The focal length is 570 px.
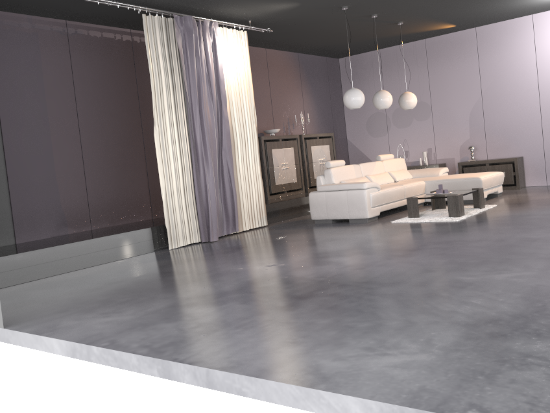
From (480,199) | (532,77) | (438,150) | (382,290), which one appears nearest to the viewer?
(382,290)

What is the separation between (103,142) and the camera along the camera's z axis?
25.2ft

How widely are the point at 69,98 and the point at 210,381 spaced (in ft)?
18.4

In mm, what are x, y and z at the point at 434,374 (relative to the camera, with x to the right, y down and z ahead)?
(648, 682, 2347)

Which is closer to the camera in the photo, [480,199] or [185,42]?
[185,42]

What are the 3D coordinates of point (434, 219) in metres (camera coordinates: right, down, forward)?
(1.97, 0.16, 7.05)

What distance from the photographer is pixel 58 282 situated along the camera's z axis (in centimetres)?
557

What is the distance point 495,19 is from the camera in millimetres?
9857

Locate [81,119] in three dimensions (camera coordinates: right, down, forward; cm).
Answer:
(-250, -112, 745)

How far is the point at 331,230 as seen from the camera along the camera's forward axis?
717 centimetres

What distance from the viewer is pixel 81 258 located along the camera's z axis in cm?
627

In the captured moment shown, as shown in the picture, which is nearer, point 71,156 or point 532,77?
point 71,156

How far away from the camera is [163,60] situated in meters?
7.01

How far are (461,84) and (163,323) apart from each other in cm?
879

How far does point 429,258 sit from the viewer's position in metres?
4.72

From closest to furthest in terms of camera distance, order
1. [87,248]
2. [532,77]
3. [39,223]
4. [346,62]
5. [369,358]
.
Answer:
[369,358] < [87,248] < [39,223] < [532,77] < [346,62]

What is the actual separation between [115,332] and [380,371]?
180 cm

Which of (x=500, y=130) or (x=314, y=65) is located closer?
(x=500, y=130)

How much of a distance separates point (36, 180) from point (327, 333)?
5.11 meters

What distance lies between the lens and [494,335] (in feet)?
8.93

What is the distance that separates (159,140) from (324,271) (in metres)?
3.20

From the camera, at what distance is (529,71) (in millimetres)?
9934

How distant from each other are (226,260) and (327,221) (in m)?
2.48
